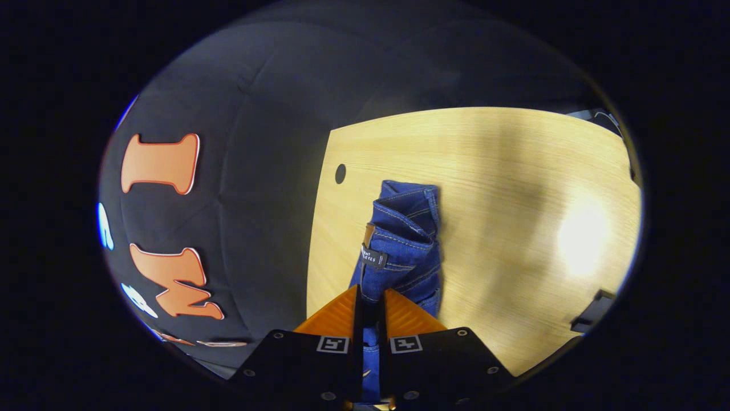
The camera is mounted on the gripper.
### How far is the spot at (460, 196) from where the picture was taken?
206 millimetres, roughly.

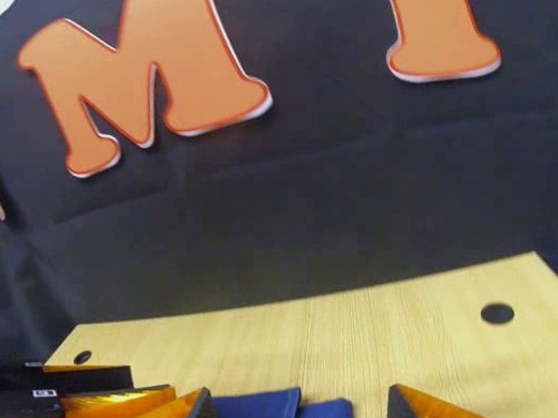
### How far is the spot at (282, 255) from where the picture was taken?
559 millimetres, roughly.

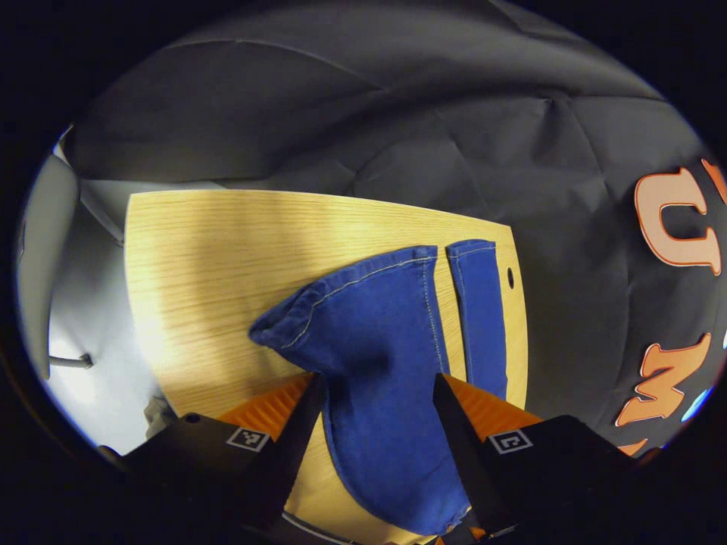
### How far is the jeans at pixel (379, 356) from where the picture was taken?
187 millimetres, roughly.

